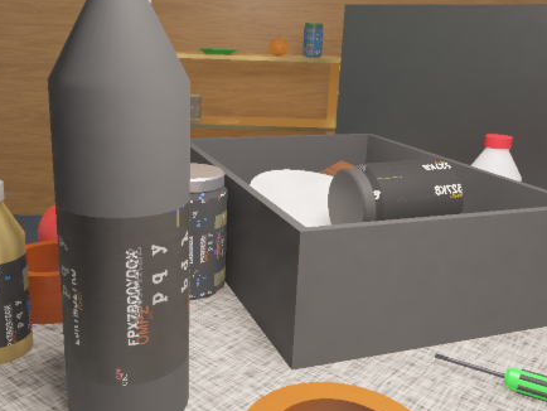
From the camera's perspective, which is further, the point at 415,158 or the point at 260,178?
the point at 415,158

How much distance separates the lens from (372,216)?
585 millimetres

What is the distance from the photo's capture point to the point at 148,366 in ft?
1.245

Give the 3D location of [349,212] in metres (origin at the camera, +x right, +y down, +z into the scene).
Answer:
(0.079, 0.007, 0.608)

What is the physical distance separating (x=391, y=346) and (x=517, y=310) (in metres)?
0.136

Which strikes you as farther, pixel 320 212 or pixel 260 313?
pixel 320 212

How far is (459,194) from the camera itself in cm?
61.8

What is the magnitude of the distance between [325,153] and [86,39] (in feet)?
1.906

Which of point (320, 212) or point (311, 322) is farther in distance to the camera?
point (320, 212)

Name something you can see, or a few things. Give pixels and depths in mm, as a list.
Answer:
- jar [393, 192]: 591 mm
- screwdriver [546, 388]: 451 mm

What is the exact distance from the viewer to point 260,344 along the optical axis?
515 millimetres

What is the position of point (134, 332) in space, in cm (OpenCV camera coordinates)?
(-8.9, 8.1, 36.9)

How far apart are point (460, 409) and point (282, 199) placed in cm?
33.7

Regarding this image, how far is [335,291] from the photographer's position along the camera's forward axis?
1.552ft

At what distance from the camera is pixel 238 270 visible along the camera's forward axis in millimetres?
592

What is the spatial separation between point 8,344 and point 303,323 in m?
0.238

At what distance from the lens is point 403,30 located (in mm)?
1106

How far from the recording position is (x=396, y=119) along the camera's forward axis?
3.777 ft
